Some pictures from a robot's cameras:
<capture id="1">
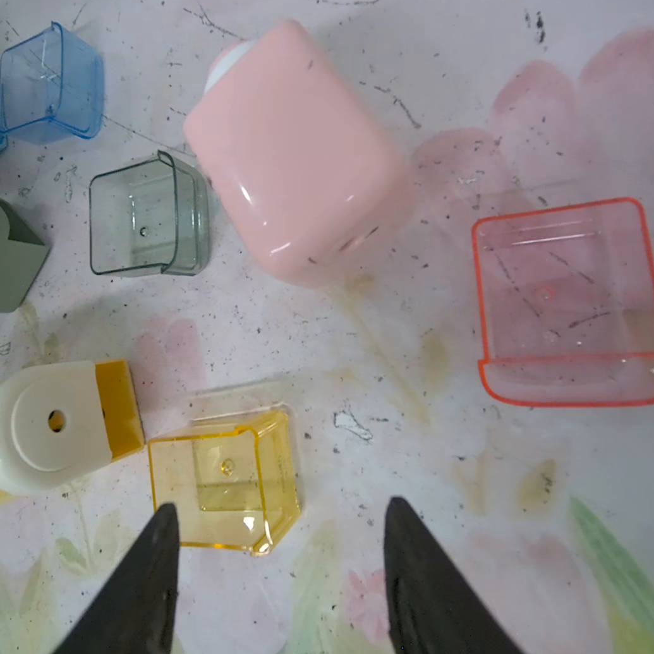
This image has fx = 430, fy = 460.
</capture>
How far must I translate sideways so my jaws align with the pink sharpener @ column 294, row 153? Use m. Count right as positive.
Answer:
0.004
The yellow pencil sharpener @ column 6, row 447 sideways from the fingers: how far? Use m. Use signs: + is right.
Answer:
-0.102
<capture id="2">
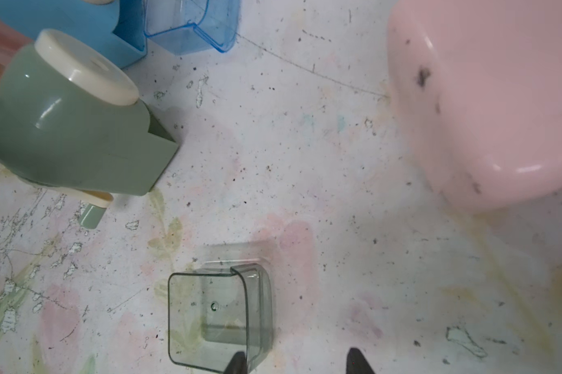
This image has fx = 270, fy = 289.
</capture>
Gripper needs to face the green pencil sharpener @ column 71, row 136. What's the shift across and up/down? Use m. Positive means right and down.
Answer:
[-0.119, -0.056]
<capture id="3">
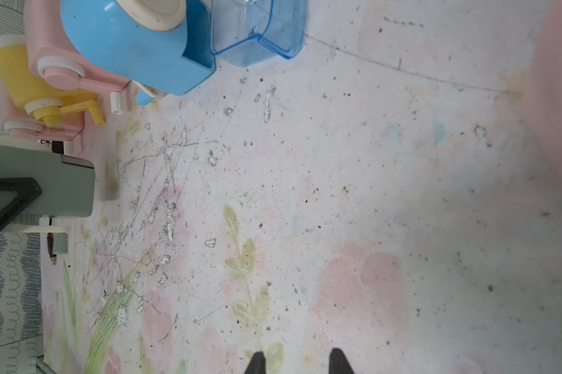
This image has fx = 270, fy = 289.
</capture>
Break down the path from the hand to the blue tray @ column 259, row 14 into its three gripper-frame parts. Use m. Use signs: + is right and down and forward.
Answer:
[-0.026, -0.117, 0.165]
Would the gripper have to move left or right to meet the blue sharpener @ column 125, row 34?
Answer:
left
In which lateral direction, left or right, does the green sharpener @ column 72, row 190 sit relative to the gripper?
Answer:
left
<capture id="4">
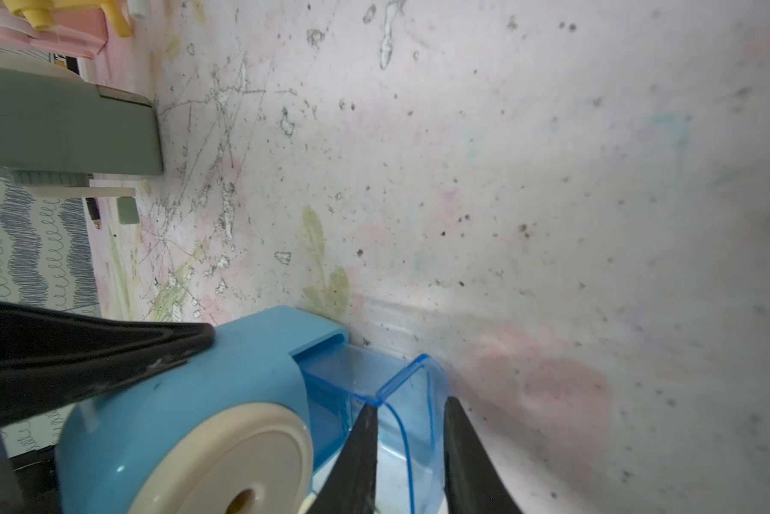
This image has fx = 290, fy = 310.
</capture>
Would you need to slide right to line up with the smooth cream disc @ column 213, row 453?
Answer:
nope
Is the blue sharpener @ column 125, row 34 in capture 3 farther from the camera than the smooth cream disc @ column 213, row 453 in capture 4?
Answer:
yep
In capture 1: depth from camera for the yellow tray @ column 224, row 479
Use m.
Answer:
0.214
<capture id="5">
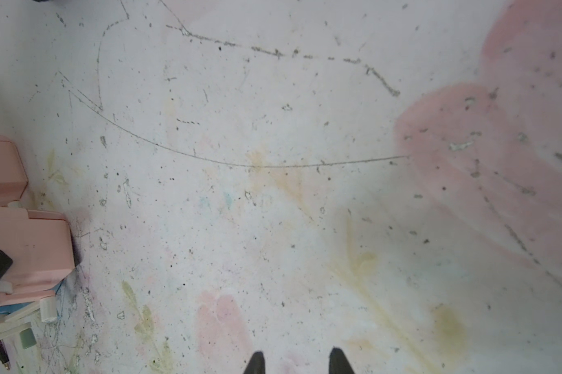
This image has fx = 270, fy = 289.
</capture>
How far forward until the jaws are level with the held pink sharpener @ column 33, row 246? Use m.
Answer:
0.146
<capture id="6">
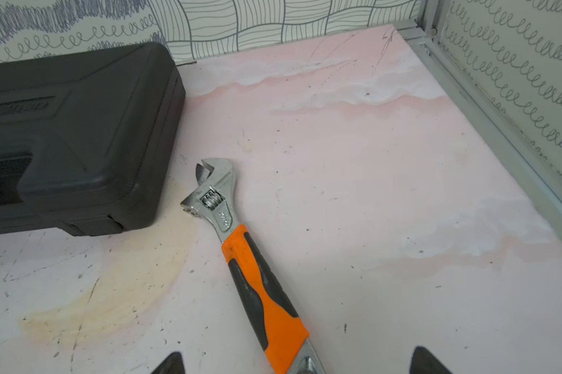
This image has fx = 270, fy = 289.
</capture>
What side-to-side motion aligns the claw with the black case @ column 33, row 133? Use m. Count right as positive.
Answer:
-0.204
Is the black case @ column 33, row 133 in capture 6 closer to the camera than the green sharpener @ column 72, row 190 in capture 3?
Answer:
yep
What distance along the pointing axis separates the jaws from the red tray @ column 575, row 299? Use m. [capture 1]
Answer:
0.082
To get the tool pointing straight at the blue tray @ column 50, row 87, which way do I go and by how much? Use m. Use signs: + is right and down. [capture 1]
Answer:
[-0.139, -0.072]
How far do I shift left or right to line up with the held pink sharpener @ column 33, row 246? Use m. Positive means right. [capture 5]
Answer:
-0.240
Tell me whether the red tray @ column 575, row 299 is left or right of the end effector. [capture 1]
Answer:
right
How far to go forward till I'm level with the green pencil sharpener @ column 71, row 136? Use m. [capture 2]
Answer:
0.082
